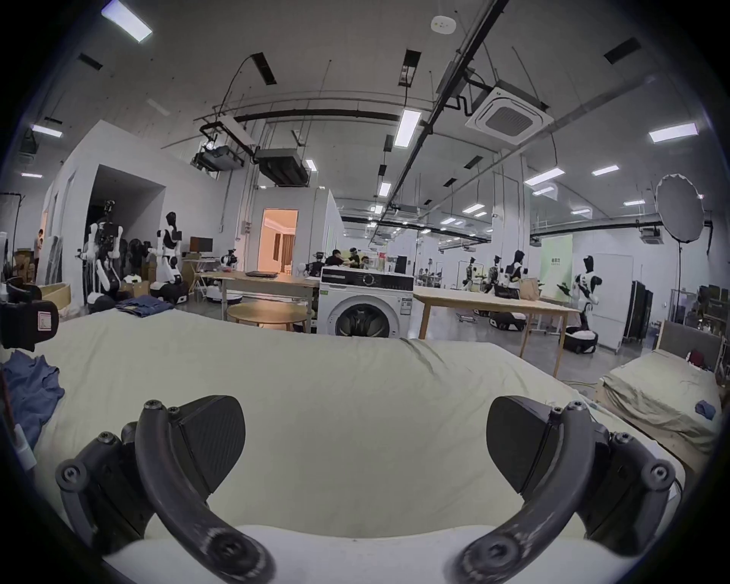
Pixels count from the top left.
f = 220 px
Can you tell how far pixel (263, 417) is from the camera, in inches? about 13.4 in
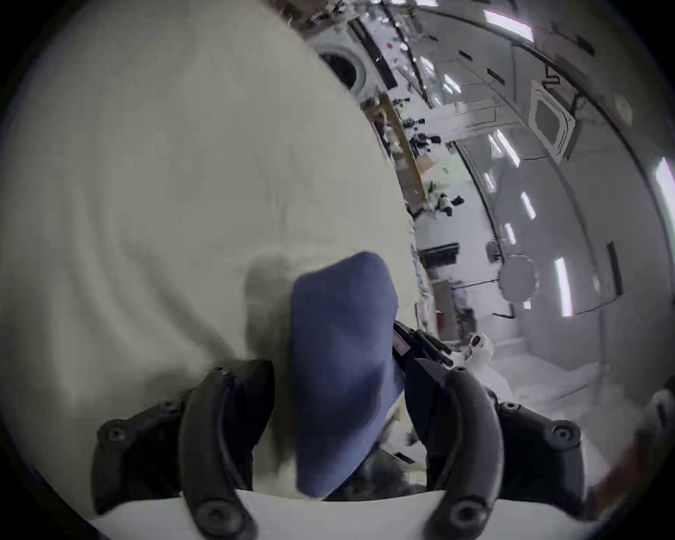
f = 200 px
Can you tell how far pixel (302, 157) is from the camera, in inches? about 7.9 in
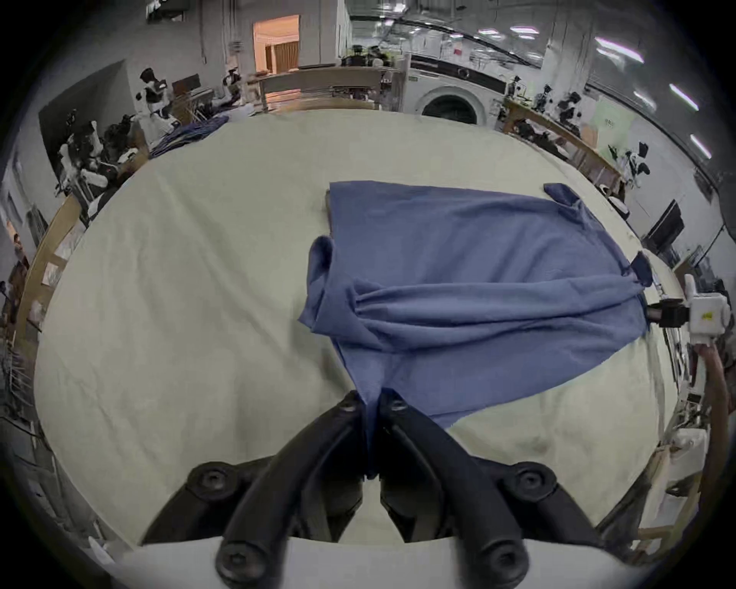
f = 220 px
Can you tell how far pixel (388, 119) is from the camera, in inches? about 20.5 in
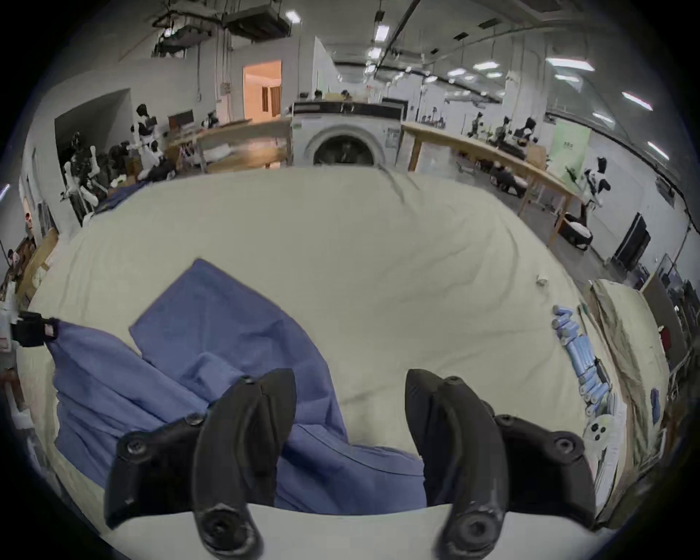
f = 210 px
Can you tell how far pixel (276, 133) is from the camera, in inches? about 41.8 in
